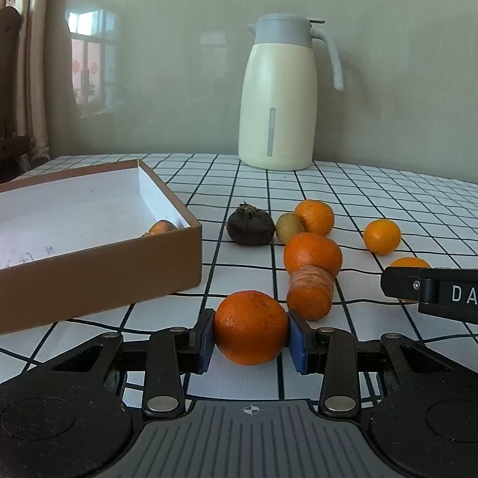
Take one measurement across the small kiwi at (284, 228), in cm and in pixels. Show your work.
Physical span ≈ 2.5 cm
Edge pixels: (276, 234), (300, 218)
Span in pixels = √((300 - 276)² + (234 - 218)²) = 29 px
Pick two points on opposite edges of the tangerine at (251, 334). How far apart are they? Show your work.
Physical span ≈ 3.3 cm
Edge pixels: (251, 290), (251, 364)
Span in pixels = 364 - 290 = 74 px
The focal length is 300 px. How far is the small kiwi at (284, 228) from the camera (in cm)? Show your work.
Distance = focal length × physical span / span in pixels = 300 × 2.5 / 29 = 25.9 cm
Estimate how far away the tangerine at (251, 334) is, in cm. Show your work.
Distance = focal length × physical span / span in pixels = 300 × 3.3 / 74 = 13.4 cm
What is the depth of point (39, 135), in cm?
55.7
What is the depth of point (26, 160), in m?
0.560
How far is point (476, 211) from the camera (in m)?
0.401
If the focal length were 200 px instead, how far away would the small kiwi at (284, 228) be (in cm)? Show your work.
Distance = focal length × physical span / span in pixels = 200 × 2.5 / 29 = 17.2 cm
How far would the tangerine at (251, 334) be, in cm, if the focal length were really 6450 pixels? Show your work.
Distance = focal length × physical span / span in pixels = 6450 × 3.3 / 74 = 287.6 cm
